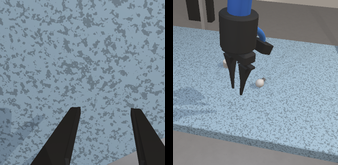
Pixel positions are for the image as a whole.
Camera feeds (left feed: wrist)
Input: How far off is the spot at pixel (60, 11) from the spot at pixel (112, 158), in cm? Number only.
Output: 13.9
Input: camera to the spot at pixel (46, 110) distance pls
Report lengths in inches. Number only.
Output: 7.4
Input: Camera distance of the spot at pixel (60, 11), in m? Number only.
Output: 0.150
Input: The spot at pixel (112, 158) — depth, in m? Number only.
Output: 0.198
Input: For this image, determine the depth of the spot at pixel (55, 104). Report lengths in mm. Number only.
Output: 183
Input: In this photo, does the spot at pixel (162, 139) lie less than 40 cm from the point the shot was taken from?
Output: nope
